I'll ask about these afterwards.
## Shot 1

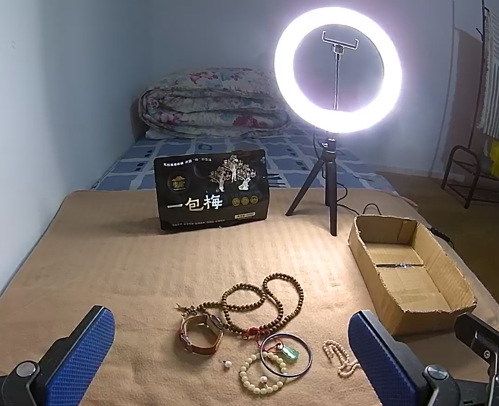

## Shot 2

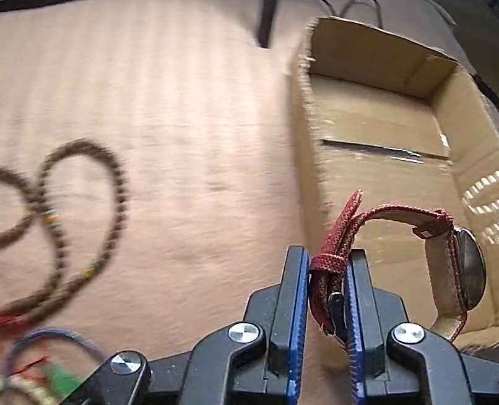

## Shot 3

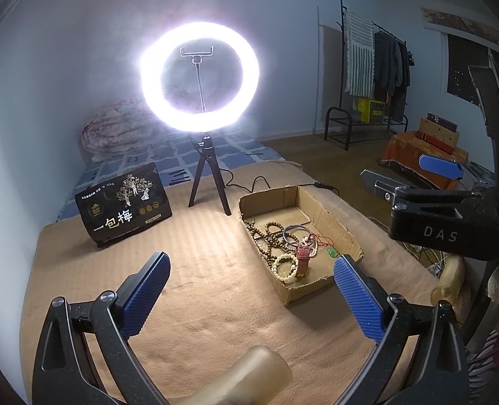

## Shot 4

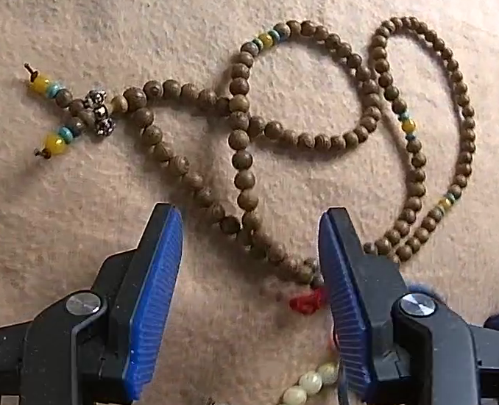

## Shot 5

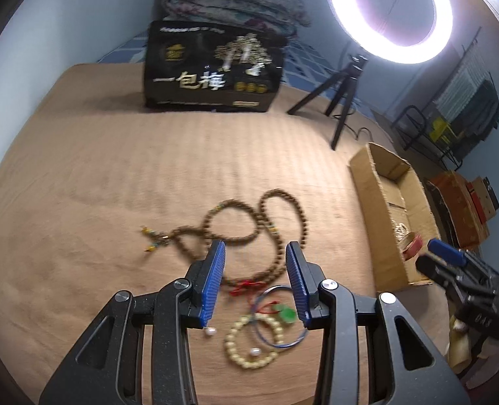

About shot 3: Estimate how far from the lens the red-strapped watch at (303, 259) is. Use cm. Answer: 32.6
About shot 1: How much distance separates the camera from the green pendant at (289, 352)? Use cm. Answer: 33.1
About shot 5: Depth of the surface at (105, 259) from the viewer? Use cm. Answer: 16.4
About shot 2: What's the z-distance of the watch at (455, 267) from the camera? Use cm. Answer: 11.6
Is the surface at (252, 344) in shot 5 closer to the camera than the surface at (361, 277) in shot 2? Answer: nope
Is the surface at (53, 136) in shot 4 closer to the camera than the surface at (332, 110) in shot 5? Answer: yep
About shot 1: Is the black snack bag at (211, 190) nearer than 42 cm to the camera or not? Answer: nope
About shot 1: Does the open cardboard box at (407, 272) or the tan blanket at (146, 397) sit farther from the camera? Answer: open cardboard box
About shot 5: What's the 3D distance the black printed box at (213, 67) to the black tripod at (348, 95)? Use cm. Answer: 25.6
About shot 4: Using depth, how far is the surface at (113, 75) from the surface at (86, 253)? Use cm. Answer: 5.9
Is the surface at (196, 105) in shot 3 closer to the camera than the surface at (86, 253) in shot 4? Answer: nope
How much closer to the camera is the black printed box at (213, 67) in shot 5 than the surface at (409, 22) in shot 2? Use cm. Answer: 19.4
